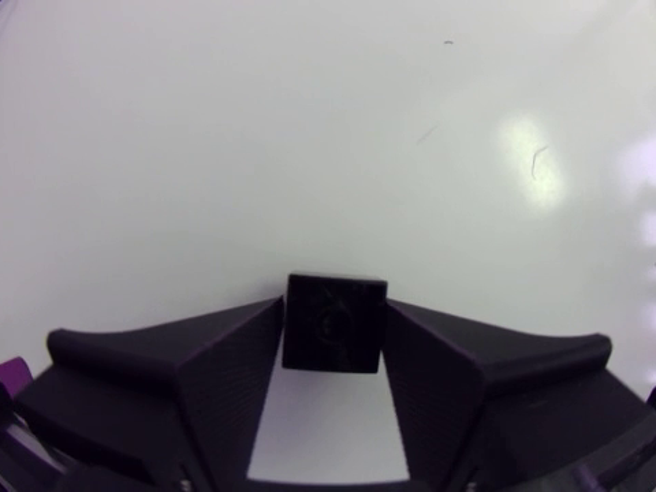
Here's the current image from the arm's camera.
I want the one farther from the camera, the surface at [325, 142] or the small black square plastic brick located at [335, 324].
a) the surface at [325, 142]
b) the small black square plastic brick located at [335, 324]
a)
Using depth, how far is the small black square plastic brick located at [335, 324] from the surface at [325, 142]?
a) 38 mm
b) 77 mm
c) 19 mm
b)
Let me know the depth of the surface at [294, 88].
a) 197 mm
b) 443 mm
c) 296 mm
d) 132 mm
d)
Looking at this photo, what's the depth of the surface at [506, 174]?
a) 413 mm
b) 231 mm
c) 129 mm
c)
